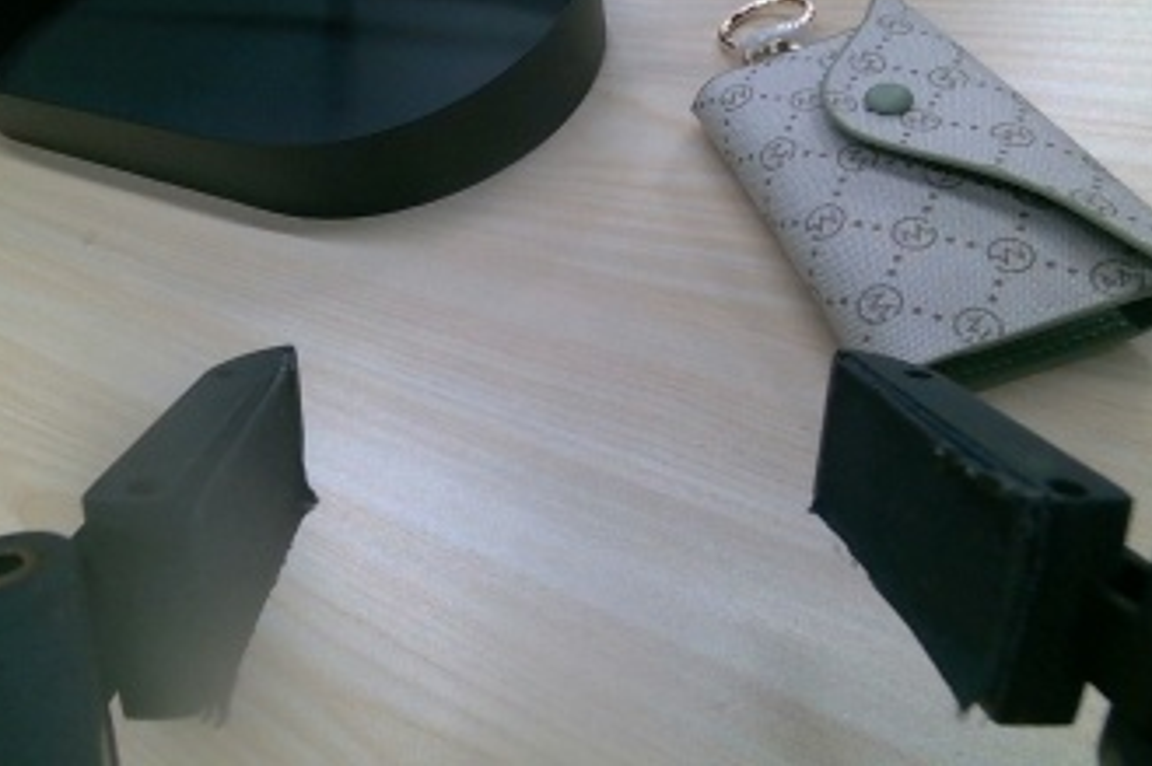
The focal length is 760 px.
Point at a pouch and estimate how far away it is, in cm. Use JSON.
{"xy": [961, 215], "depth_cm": 15.9}
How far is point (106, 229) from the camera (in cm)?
25.8
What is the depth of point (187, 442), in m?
0.075
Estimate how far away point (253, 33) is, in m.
0.311
